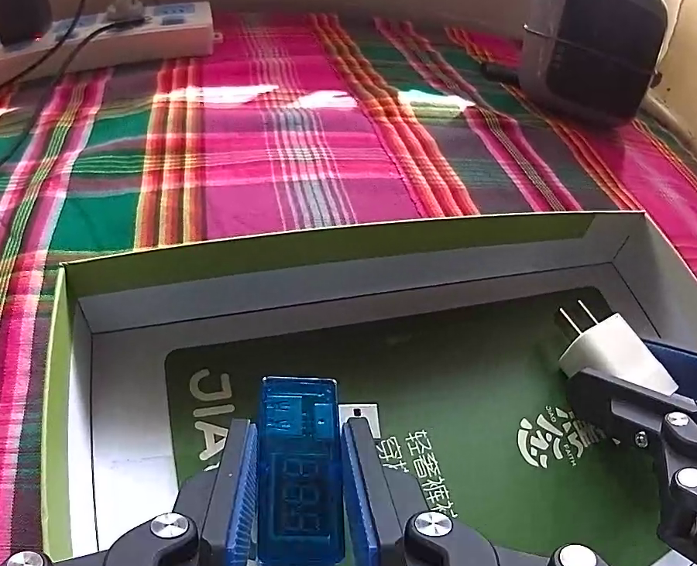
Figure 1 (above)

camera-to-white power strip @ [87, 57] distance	281 millimetres
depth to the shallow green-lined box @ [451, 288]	180 millimetres
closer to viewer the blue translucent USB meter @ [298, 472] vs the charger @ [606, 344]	the blue translucent USB meter
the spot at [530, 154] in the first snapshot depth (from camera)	282 millimetres
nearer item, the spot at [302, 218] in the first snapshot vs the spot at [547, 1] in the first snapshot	the spot at [302, 218] in the first snapshot
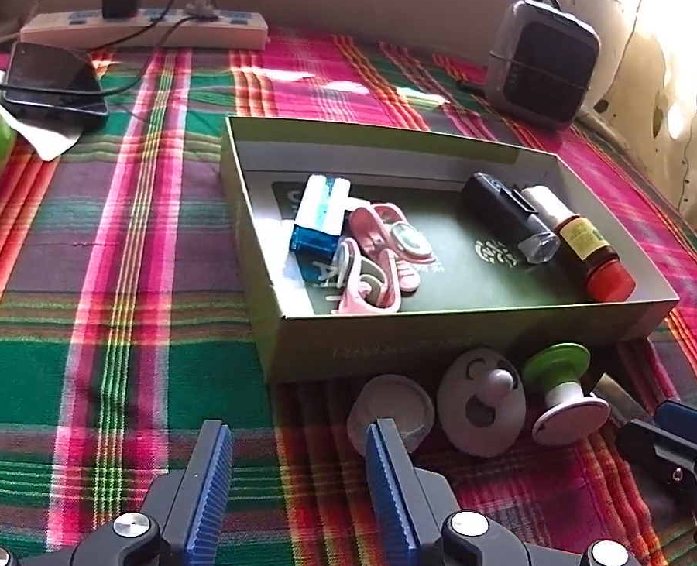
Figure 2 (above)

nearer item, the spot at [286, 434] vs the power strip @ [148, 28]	the spot at [286, 434]
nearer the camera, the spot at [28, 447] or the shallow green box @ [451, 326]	the spot at [28, 447]
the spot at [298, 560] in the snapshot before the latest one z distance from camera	102 millimetres
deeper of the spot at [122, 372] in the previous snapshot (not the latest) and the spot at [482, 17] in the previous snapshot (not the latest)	the spot at [482, 17] in the previous snapshot (not the latest)
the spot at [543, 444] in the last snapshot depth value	180 millimetres
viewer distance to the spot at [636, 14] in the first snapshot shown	272 millimetres
